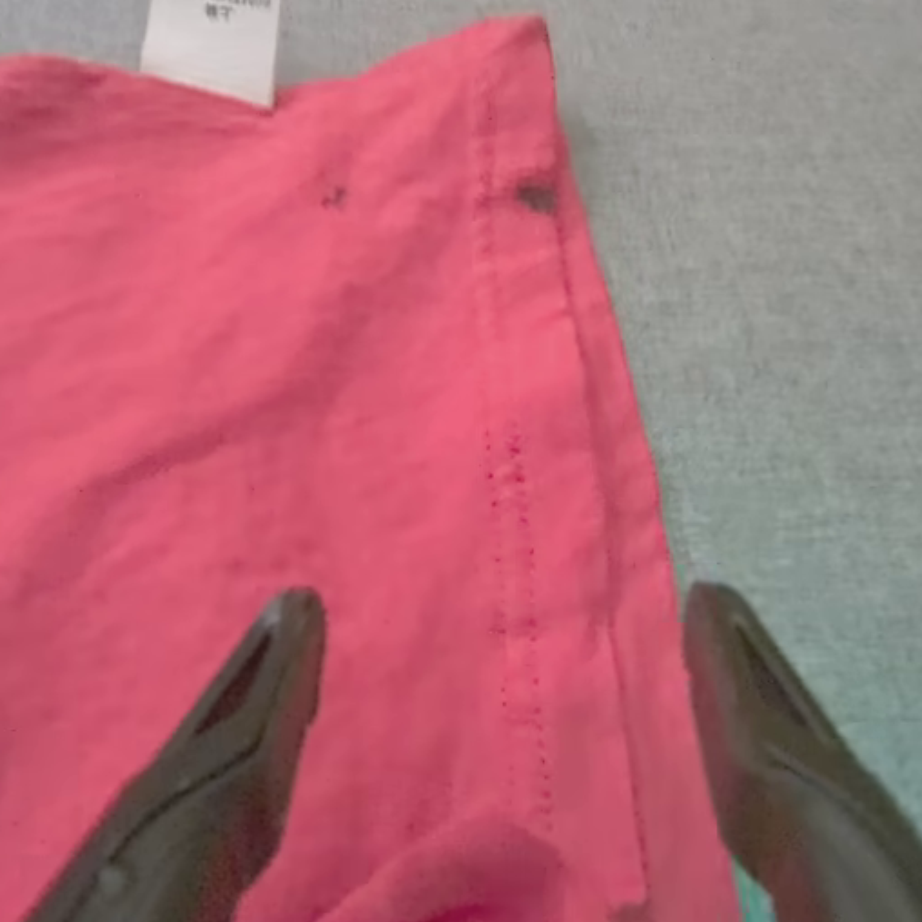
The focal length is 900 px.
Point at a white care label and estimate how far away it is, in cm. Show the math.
Position in the image: (215, 15)
Endpoints: (149, 14), (277, 27)
Size in the image = sqrt((277 - 149)**2 + (27 - 14)**2) = 129 px
Actual size ~ 2.8 cm
Depth = focal length * actual size / size in the image = 900 * 2.8 / 129 = 19.5 cm
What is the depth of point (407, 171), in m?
0.18
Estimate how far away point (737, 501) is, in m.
0.15
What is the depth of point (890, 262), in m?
0.18
